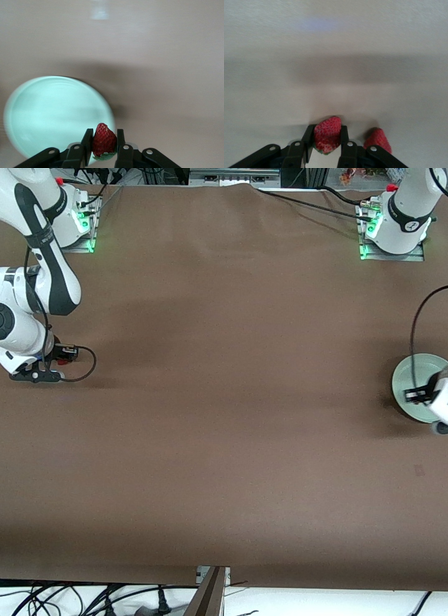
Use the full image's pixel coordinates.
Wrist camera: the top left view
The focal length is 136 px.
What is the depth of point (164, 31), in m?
0.233
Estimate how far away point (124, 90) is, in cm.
26.2
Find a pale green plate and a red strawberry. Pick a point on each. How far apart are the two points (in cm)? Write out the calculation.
Pale green plate: pixel (52, 113), depth ≈ 27.1 cm
Red strawberry: pixel (104, 141), depth ≈ 13.9 cm
Difference in the image plane ≈ 11.3 cm
Depth difference = 27.1 - 13.9 = 13.2 cm
Straight-line distance = √(difference in the image plane² + depth difference²) = √(11.3² + 13.2²) = 17.4 cm
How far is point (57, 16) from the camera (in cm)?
22.8
